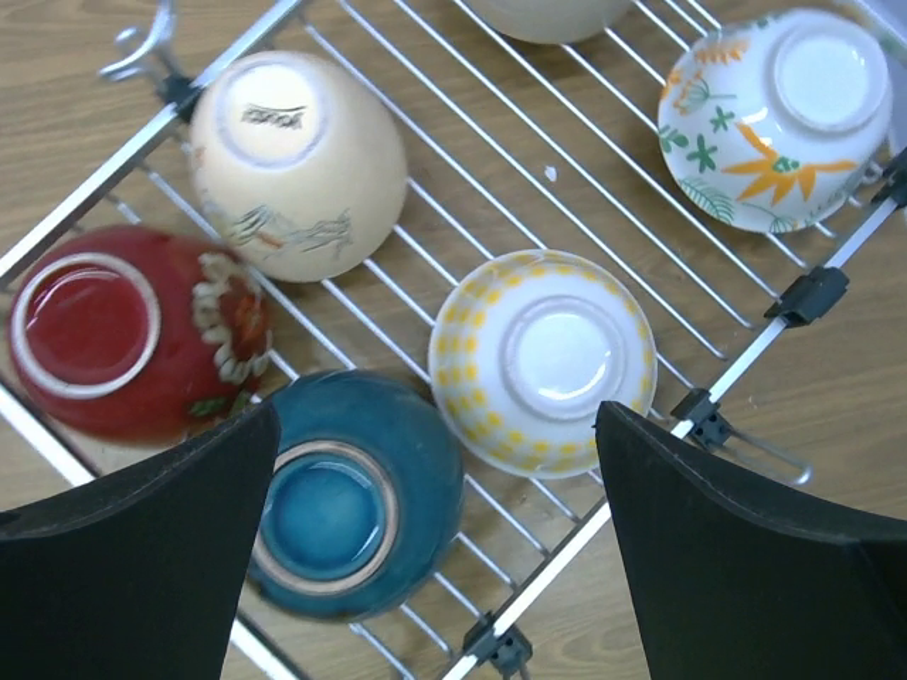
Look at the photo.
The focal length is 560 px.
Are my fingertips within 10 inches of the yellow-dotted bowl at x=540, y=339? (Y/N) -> Y.
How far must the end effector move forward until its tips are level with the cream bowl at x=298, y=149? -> 13.7 centimeters.
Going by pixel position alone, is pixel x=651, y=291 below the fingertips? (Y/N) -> N.
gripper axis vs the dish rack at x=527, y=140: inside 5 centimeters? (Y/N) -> N.
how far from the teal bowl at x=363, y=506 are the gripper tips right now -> 9.2 centimeters.
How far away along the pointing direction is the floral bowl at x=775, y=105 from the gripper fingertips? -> 16.8 centimeters.
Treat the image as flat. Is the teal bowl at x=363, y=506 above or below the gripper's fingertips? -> Below.
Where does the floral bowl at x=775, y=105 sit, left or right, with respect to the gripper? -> Right.
